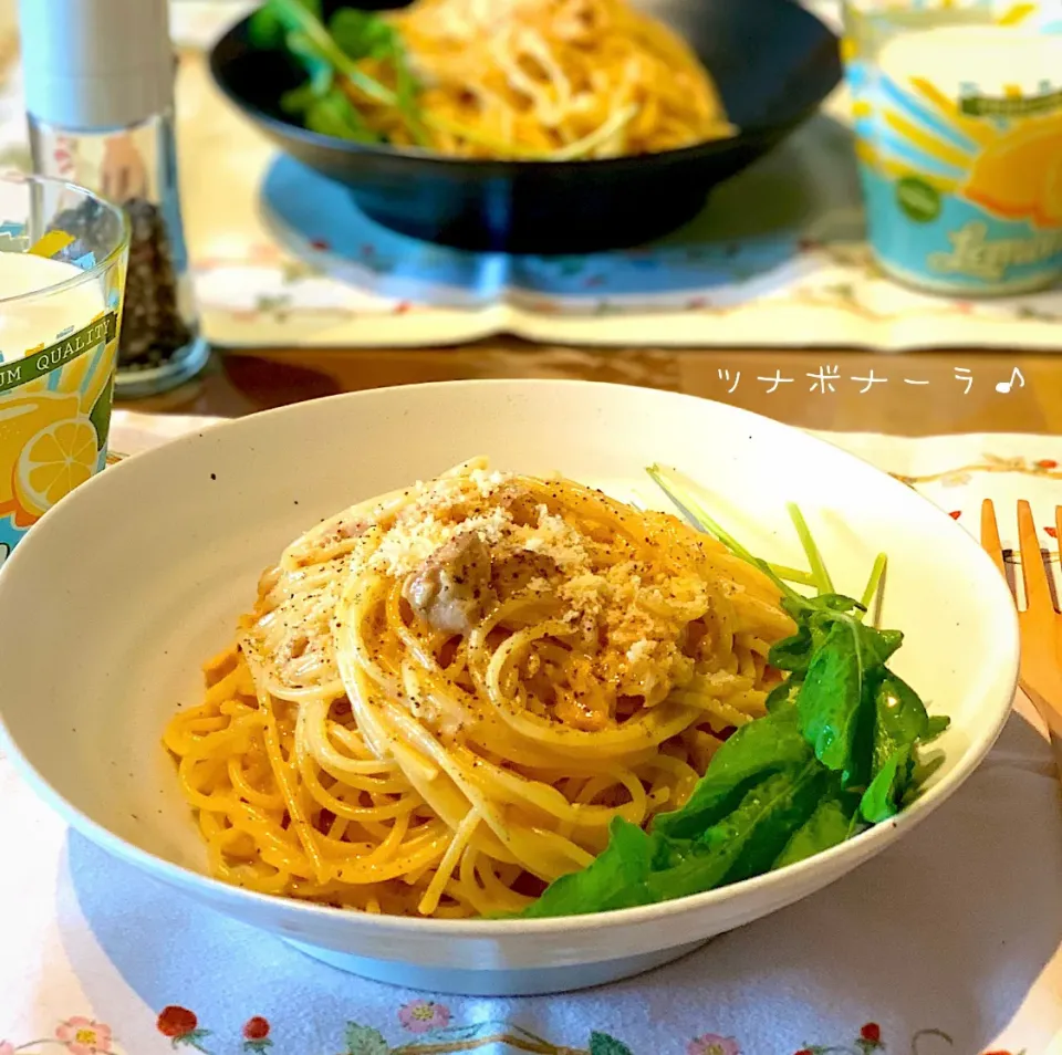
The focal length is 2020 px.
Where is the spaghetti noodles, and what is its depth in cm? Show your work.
Position in the image: (470, 693)
Edges: (187, 800), (767, 583)
Apparent span = sqrt((767 - 187)^2 + (800 - 583)^2) = 619 px
Actual span ≈ 14.7 cm
Distance = focal length * actual span / apparent span = 2020 * 14.7 / 619 = 48.0 cm
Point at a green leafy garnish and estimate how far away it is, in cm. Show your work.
Position in the image: (777, 755)
Edges: (574, 915), (883, 556)
Apparent span = sqrt((883 - 574)^2 + (915 - 556)^2) = 474 px
Actual span ≈ 10.0 cm
Distance = focal length * actual span / apparent span = 2020 * 10.0 / 474 = 42.6 cm
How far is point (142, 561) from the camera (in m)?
0.51
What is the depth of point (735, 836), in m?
0.42
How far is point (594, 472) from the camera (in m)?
0.56
